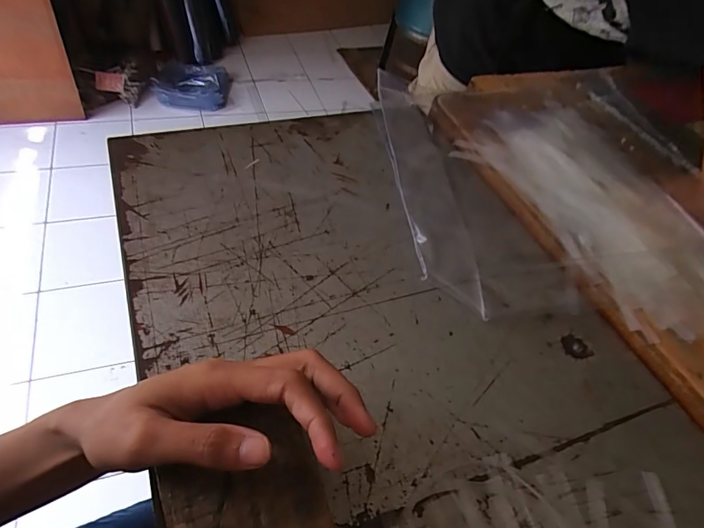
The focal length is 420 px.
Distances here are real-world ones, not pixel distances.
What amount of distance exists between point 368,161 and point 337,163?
0.114 feet

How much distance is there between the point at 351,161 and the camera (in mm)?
449

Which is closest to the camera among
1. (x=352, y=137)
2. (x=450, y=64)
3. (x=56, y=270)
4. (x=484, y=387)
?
(x=484, y=387)

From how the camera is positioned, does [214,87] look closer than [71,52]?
No

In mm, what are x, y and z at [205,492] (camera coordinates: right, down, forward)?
(-67, 104, 183)

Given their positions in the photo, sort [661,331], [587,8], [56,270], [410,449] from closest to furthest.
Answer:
1. [410,449]
2. [661,331]
3. [587,8]
4. [56,270]

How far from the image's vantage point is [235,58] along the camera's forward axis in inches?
87.31

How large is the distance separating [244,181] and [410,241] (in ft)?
0.540

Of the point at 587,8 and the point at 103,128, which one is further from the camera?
the point at 103,128

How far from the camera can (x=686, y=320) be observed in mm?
346

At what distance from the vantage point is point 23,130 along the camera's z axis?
1.571 meters

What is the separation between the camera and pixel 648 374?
0.327 meters

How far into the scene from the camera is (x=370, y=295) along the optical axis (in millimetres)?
333

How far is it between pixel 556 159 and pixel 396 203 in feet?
0.538

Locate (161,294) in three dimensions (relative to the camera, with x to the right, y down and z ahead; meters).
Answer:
(-0.141, 0.023, 0.302)

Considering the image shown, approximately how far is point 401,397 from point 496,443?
0.064m

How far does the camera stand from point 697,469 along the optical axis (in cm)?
28.6

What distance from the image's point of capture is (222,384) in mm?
182

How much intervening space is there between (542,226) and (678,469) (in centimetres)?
20.5

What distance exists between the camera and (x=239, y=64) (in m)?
2.148

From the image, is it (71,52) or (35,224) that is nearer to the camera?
(35,224)

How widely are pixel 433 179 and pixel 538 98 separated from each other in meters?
0.205

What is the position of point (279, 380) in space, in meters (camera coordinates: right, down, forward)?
(-0.032, 0.051, 0.181)
